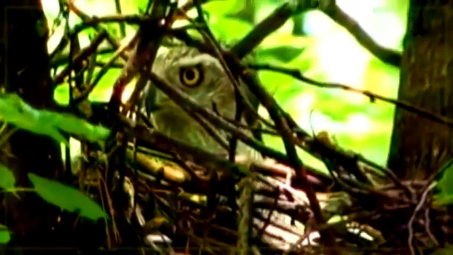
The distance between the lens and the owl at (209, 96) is 1.212 m.
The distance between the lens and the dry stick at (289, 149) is 0.958 m.
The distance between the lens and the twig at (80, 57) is 1.055 m.
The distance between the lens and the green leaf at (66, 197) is 0.868 m.
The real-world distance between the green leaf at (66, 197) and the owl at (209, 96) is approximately 0.382 m.
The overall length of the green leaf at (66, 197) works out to 0.082 m.
